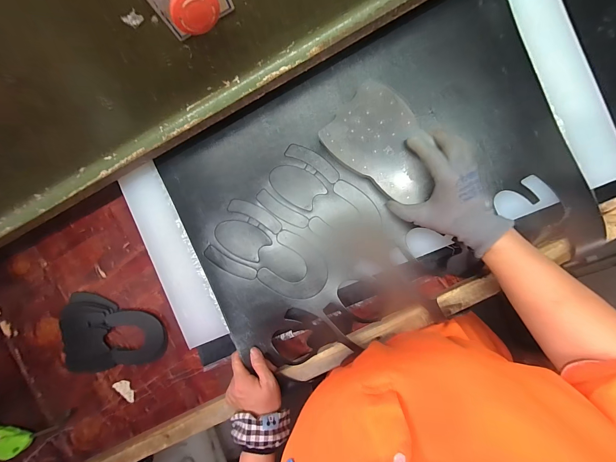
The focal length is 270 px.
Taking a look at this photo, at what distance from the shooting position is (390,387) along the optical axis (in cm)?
24.6

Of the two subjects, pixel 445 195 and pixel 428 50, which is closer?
pixel 445 195

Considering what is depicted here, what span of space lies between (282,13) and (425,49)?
0.220 metres

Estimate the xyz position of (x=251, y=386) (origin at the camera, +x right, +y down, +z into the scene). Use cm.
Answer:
(-8.3, 22.7, 40.0)

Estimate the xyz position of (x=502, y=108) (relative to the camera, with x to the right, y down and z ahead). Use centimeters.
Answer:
(27.6, -17.4, 39.0)

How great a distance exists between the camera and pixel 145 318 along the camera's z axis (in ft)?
1.564

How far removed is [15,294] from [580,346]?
2.844ft

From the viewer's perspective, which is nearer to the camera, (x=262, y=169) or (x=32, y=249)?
(x=262, y=169)

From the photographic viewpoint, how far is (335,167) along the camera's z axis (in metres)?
0.411

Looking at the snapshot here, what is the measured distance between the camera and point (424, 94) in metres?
0.397

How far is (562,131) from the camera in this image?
385mm

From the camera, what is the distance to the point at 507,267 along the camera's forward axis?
0.326m

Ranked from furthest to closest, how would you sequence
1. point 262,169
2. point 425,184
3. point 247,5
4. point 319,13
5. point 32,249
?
1. point 32,249
2. point 262,169
3. point 425,184
4. point 319,13
5. point 247,5

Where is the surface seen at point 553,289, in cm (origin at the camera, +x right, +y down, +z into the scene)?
(27.1, 6.5, 30.3)

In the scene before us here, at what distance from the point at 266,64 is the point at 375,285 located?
0.356 m

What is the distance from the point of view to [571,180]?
38.6cm

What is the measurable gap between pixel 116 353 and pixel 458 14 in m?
0.768

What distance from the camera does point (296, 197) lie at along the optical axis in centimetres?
41.7

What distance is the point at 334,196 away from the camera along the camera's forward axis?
414 mm

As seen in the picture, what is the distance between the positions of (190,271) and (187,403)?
24.7 centimetres

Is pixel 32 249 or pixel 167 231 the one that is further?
pixel 32 249

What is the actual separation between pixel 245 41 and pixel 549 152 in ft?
1.421

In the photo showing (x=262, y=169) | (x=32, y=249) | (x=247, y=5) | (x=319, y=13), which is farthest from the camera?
(x=32, y=249)
